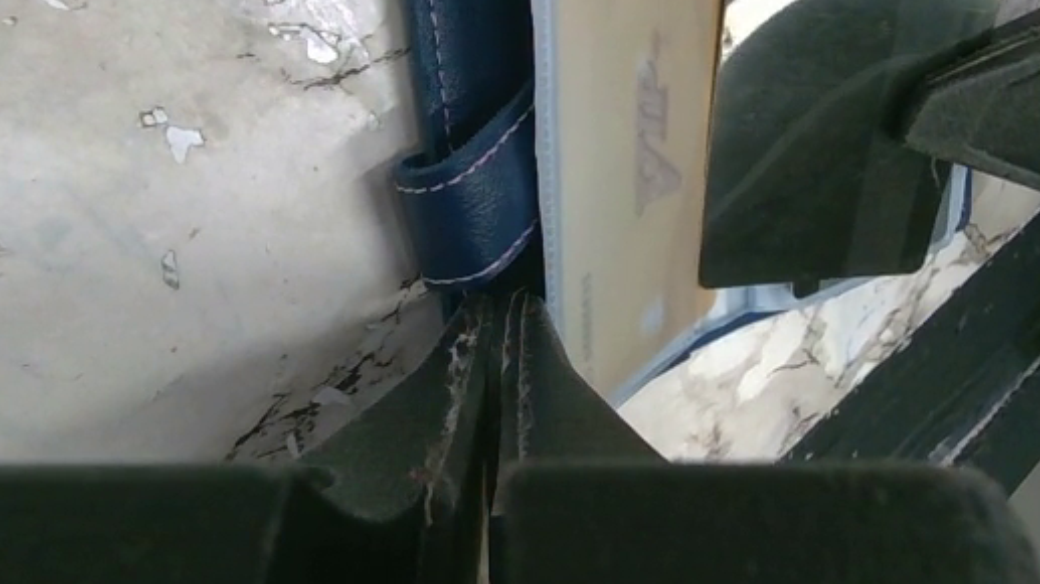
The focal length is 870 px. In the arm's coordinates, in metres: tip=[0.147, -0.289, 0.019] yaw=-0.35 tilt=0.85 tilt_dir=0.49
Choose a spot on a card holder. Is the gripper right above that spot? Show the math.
Card holder: at (471, 178)
Spot straight below the gripper: (480, 300)
Gap right in the image: about -0.011 m
Gap up in the image: about 0.027 m
Image right, in the arm's axes = (cos(yaw), sin(yaw)) = (cos(-0.35), sin(-0.35)) = (0.939, -0.343)
Image up, in the arm's axes = (-sin(yaw), cos(yaw)) = (0.343, 0.939)
Move = gap right * image right + gap up * image up = -0.011 * (0.939, -0.343) + 0.027 * (0.343, 0.939) = (-0.001, 0.029) m
Goal = tip + move = (0.147, -0.289) + (-0.001, 0.029) = (0.146, -0.260) m
Length of the move = sqrt((-0.001)^2 + 0.029^2) = 0.029 m
Lined up (within 0.02 m)? 0.029 >= 0.02, so no
